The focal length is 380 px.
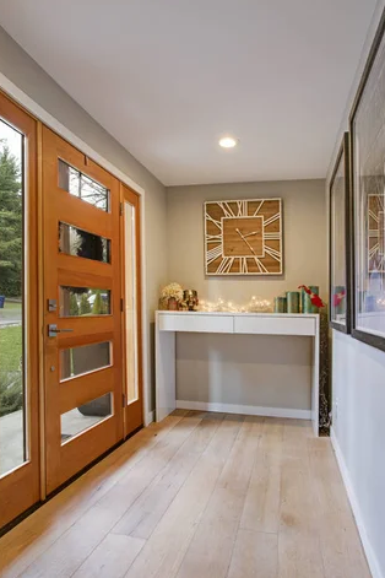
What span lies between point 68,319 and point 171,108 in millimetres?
1500

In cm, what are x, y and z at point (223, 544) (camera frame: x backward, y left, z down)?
(-169, -14, 118)

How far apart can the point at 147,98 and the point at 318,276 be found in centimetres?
227

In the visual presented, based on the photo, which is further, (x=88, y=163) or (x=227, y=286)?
(x=227, y=286)

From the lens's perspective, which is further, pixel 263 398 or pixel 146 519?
pixel 263 398

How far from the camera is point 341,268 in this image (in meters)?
2.49

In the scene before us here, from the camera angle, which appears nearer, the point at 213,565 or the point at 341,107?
the point at 213,565

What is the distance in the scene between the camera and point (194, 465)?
101 inches

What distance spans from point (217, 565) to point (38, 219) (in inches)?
75.4

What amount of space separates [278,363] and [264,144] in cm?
203

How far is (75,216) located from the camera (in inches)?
99.1

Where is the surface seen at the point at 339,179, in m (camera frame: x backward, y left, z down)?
(-2.64, -1.01, -0.74)

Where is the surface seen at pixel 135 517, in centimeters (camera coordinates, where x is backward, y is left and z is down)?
(-194, 30, 119)

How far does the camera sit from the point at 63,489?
7.42ft

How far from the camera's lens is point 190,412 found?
3.88m

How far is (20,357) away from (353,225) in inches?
73.9

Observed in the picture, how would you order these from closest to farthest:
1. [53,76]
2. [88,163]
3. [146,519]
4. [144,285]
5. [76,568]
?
[76,568] → [146,519] → [53,76] → [88,163] → [144,285]

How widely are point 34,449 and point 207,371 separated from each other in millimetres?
2164

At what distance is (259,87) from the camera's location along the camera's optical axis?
7.56ft

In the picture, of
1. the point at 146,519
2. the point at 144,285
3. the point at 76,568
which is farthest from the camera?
the point at 144,285

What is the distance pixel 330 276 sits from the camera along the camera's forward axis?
317 cm

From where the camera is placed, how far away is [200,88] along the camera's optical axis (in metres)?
2.33

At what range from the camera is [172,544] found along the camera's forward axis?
1.70 meters
